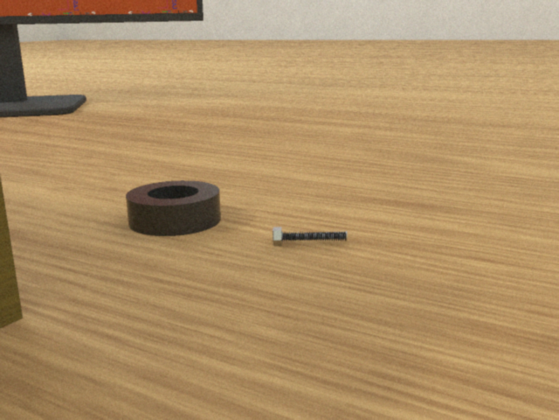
the bolt at (283,237) or the spot at (175,183) nearer to camera
bolt at (283,237)

Which is the closer of the two, the spot at (417,129) or the spot at (208,287)?
spot at (208,287)

What's the camera's distance to the spot at (449,18) in inches?
125.9

